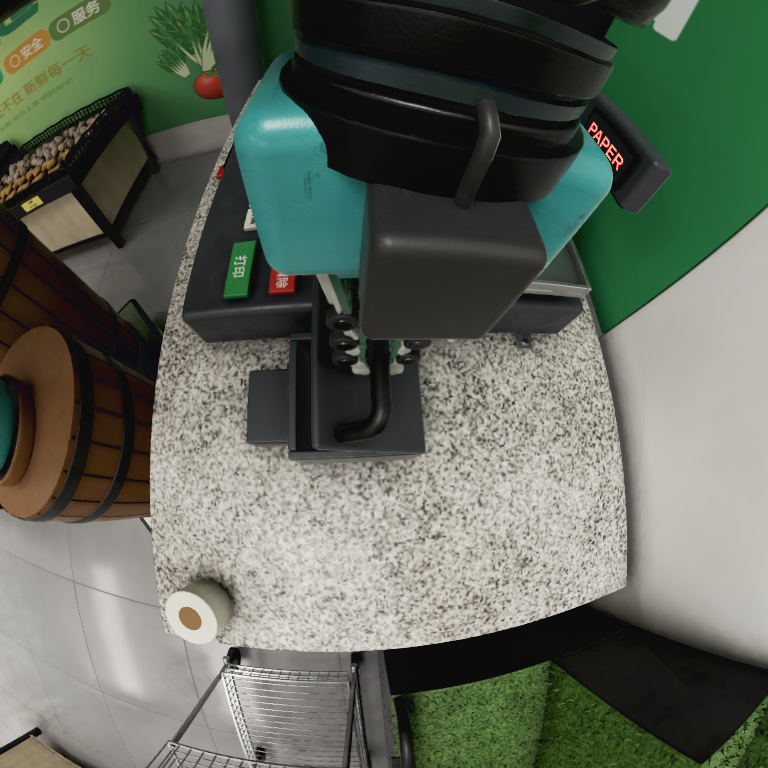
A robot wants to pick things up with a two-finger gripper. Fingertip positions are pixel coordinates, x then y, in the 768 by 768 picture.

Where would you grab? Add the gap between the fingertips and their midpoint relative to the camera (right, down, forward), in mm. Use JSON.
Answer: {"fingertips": [[179, 579], [228, 637]], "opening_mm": 85, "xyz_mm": [-199, 248, 270]}

